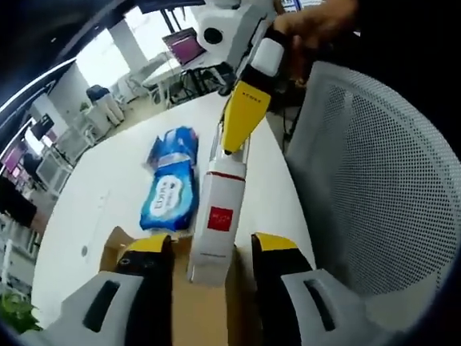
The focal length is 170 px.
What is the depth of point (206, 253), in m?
0.100
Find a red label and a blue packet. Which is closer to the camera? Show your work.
Red label: at (219, 219), depth: about 10.5 cm
Blue packet: at (170, 206), depth: about 33.8 cm
Comparison: 10.5 < 33.8
Closer to the camera: red label
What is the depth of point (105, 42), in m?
3.404
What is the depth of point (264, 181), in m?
0.337
